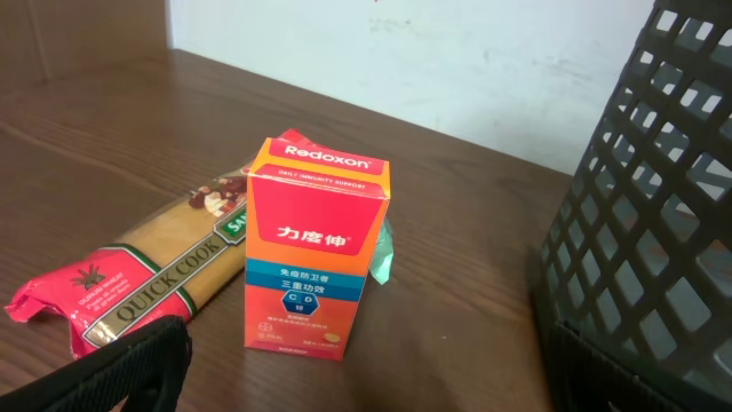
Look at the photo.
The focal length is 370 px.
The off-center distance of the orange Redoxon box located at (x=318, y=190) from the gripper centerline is 23 millimetres to the left.
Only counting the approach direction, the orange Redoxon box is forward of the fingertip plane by 90 millimetres.
